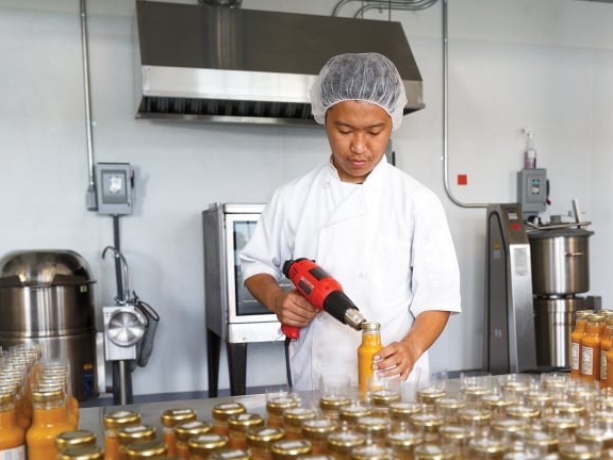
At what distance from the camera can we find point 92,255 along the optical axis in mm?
3389

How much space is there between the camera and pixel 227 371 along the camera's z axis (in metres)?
3.58

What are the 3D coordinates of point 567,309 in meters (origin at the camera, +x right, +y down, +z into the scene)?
(1.56, 0.47, 3.50)

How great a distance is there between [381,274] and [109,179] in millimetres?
2129

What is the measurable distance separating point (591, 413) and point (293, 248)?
3.32 feet

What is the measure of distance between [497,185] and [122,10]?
2537 mm

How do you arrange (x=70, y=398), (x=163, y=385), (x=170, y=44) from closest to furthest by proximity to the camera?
1. (x=70, y=398)
2. (x=170, y=44)
3. (x=163, y=385)

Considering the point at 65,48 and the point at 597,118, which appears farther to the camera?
the point at 597,118

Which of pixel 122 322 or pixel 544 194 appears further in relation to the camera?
pixel 544 194

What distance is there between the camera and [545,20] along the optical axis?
3.97 m

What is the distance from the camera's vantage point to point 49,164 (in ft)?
11.0

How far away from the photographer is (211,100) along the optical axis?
3158mm

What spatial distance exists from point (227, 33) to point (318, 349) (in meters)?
2.00

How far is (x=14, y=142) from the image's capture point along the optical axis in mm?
3312

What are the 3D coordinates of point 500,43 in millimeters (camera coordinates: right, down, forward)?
(1294, -1245, 3921)

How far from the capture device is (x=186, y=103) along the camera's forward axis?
3205 mm

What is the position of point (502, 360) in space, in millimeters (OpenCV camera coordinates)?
(1194, 793, 3576)

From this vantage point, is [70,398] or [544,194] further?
[544,194]

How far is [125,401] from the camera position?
10.2 ft

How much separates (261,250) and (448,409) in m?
0.92

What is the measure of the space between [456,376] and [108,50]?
280 centimetres

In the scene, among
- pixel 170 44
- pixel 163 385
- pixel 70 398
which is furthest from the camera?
pixel 163 385

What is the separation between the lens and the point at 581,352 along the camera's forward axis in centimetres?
133
